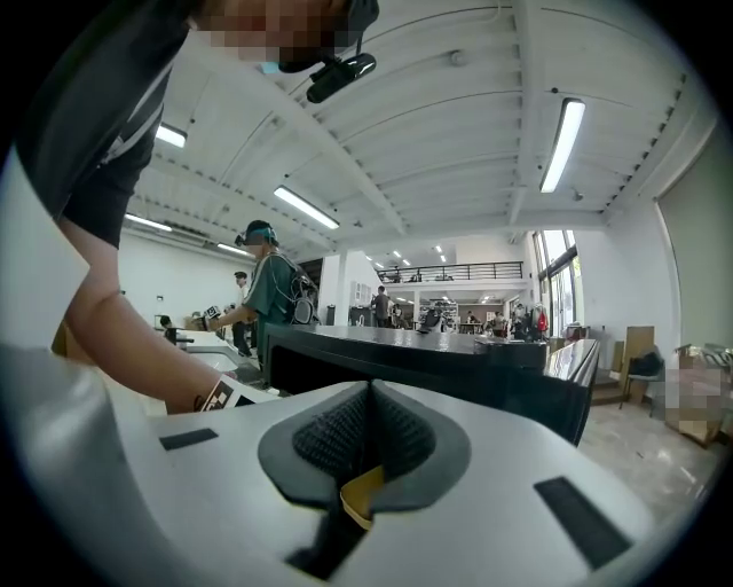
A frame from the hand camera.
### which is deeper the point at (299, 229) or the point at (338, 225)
point at (299, 229)

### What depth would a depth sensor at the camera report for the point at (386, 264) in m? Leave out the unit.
5.06

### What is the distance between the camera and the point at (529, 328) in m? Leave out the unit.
4.40

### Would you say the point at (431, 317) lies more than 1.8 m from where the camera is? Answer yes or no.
Yes.

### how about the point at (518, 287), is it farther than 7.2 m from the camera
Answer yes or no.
No.

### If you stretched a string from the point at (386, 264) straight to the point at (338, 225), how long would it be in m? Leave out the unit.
2.41

